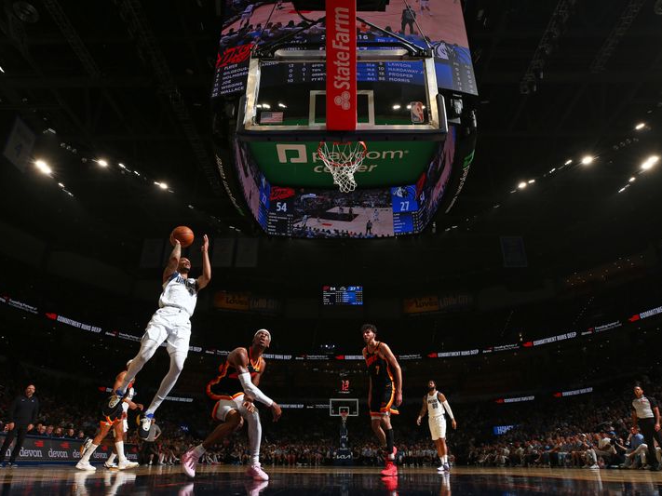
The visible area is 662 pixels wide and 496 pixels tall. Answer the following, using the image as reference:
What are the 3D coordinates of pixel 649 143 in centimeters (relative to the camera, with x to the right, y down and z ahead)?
(1054, -345, 1539)

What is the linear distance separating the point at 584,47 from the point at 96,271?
1001 inches

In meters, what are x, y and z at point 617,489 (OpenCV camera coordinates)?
(2.45, 2.06, 3.97)

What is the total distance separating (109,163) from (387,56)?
11.6 meters

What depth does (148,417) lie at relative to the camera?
17.1 ft

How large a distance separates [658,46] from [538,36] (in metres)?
3.18

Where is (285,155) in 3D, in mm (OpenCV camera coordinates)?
(-1062, -2146, 10857)

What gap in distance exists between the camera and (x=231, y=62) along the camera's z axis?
841 centimetres

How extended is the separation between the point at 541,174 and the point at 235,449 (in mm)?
20317

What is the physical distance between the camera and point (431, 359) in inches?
1188

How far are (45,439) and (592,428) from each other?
20.3 meters

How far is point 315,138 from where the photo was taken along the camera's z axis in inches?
239

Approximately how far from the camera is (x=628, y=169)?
17.9m

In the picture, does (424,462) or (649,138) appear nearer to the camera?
(649,138)

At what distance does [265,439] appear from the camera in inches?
1122

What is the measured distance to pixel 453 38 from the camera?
329 inches

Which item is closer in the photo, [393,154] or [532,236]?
[393,154]

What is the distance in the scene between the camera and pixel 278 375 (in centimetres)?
3193

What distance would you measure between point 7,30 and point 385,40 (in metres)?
8.86

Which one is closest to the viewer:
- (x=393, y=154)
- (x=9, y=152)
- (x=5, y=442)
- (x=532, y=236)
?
(x=5, y=442)

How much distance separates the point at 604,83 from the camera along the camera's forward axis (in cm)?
1263

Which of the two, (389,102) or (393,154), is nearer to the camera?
(389,102)

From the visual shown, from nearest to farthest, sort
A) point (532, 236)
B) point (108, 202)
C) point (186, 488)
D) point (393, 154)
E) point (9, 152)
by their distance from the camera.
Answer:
point (186, 488), point (393, 154), point (9, 152), point (108, 202), point (532, 236)
